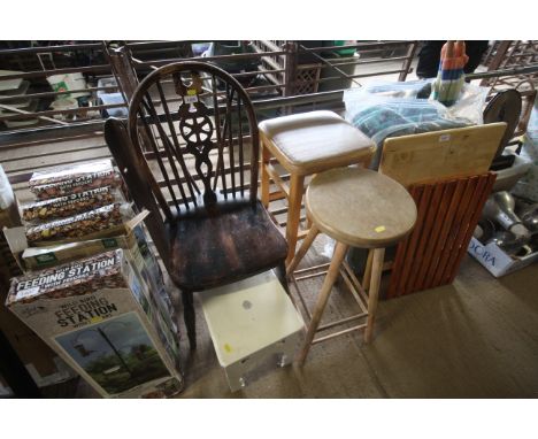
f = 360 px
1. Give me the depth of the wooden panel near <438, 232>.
1.39 meters
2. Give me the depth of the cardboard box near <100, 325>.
0.95 meters
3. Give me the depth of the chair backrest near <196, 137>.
1.19 meters
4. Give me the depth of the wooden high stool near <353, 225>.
0.94 meters
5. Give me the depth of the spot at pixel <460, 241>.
1.46 meters
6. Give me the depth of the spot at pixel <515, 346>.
1.42 meters
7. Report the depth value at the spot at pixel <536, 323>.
1.49 meters
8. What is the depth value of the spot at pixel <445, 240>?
1.43 meters
